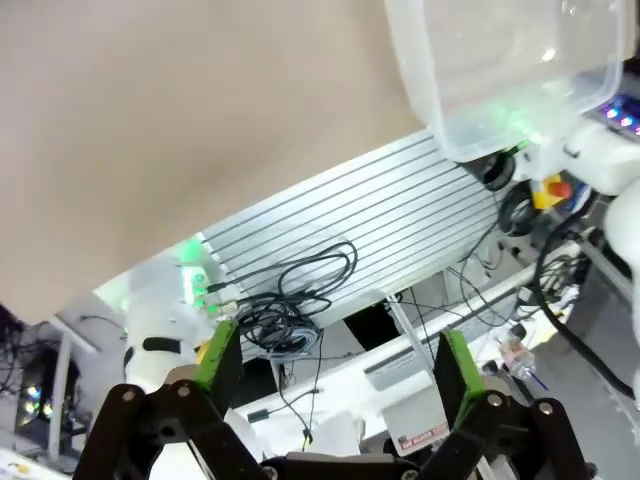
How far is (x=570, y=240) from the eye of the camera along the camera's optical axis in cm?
82.2

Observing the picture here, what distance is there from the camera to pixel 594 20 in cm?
37.7

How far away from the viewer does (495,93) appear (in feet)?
1.396

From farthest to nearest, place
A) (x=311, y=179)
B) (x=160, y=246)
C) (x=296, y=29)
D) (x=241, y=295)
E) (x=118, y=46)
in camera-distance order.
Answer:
(x=241, y=295) > (x=311, y=179) > (x=160, y=246) > (x=296, y=29) > (x=118, y=46)

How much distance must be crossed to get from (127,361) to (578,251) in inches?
42.91

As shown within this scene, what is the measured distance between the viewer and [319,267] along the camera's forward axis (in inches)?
28.91

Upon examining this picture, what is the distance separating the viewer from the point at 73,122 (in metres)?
0.298

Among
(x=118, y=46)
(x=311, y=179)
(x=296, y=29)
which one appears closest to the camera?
(x=118, y=46)

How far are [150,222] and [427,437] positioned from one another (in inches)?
36.89

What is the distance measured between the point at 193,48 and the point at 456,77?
30.9 cm

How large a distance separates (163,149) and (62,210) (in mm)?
150

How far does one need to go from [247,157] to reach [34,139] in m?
0.247

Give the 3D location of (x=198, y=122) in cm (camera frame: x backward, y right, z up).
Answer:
(-34.9, -12.7, 12.8)

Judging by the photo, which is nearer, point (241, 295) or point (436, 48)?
point (436, 48)

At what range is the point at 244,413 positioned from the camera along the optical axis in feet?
2.678

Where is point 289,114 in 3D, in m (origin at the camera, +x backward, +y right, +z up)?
(-0.374, -0.033, 0.141)

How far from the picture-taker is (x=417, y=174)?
0.667m

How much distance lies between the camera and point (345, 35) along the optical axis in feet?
1.093

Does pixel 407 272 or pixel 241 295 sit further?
pixel 407 272

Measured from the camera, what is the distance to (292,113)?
37.5cm

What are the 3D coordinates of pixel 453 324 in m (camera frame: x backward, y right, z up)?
(-0.838, 0.327, -0.195)

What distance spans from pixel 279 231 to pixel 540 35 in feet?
1.776

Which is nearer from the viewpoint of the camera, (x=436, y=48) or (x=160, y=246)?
(x=436, y=48)
